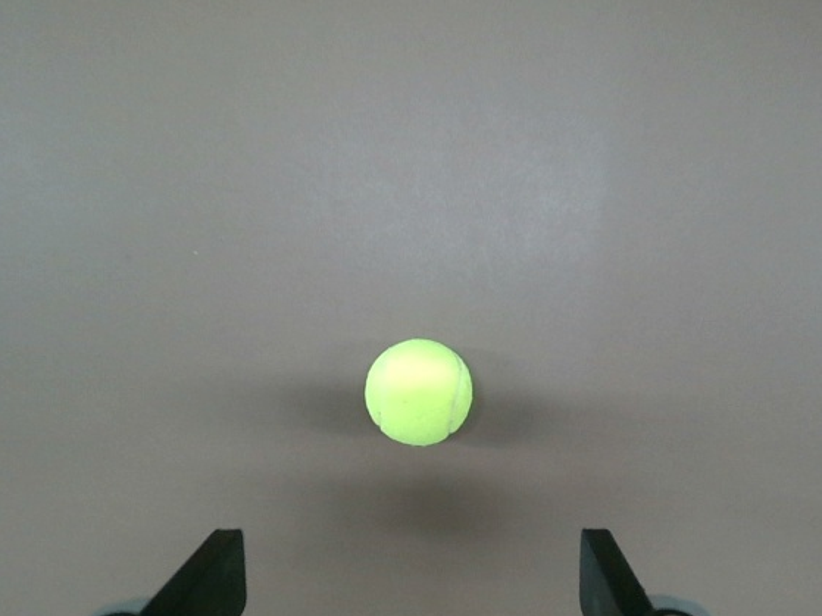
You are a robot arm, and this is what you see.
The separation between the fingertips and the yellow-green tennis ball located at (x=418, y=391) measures 17.5 centimetres.
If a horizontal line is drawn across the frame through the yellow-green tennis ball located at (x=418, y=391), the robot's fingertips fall below it.
